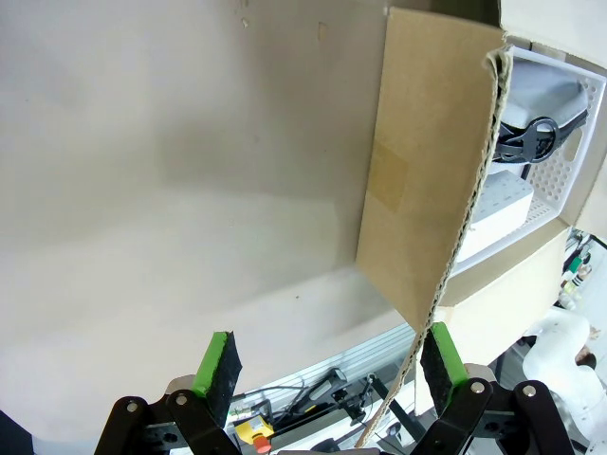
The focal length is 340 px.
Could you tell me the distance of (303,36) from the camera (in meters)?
0.20

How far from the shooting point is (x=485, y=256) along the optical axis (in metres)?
0.35

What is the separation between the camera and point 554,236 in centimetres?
38.3

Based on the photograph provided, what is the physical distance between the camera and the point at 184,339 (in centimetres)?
30.6

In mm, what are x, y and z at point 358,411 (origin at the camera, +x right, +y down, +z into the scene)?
(149, 490, 843)

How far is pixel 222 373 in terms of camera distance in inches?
4.71

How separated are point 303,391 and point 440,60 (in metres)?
0.81

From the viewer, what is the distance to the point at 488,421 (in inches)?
3.24

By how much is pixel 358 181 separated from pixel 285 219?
0.240ft

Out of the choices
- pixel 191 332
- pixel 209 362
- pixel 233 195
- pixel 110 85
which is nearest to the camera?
pixel 209 362

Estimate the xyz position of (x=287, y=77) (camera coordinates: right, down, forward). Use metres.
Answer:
(-0.010, -0.103, 0.211)

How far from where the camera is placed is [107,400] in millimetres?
303

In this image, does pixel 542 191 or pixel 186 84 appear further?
pixel 542 191

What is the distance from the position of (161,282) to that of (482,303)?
317 millimetres

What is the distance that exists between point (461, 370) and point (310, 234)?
8.49 inches

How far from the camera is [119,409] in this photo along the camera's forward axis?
0.09 meters

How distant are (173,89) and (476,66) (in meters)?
0.18

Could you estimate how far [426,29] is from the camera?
0.611ft

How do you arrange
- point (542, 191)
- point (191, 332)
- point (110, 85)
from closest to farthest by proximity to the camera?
point (110, 85) → point (191, 332) → point (542, 191)

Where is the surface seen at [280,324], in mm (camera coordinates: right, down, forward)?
(-25, 100, 362)

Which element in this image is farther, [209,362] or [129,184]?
[129,184]

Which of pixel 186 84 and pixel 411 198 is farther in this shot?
pixel 411 198

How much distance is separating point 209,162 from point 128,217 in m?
0.07
